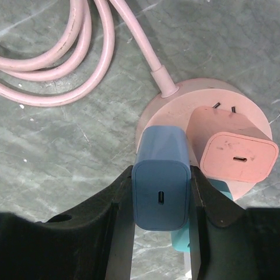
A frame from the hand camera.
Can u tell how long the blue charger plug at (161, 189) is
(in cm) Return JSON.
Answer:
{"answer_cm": 5.7}
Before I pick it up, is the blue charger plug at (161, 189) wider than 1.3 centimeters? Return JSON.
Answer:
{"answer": true}
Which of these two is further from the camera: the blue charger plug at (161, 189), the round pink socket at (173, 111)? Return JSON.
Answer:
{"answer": "round pink socket"}
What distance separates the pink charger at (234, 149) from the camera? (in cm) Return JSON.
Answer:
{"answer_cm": 13.7}
